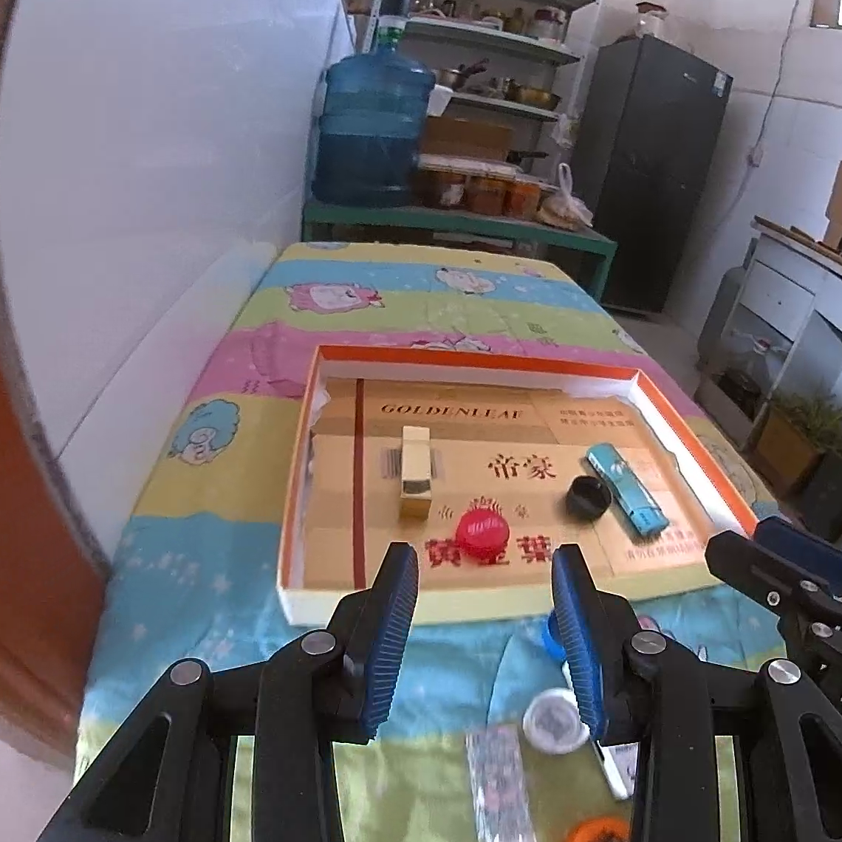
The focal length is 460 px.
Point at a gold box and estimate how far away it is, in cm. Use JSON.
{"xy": [416, 474], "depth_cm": 26.6}
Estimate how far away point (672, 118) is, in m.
1.632
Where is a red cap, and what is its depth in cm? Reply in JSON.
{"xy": [484, 532], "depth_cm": 25.2}
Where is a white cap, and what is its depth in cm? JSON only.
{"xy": [554, 720], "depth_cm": 17.7}
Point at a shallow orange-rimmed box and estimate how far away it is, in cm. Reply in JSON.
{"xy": [682, 435], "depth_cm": 36.0}
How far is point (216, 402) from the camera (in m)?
0.309
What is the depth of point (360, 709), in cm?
6.5
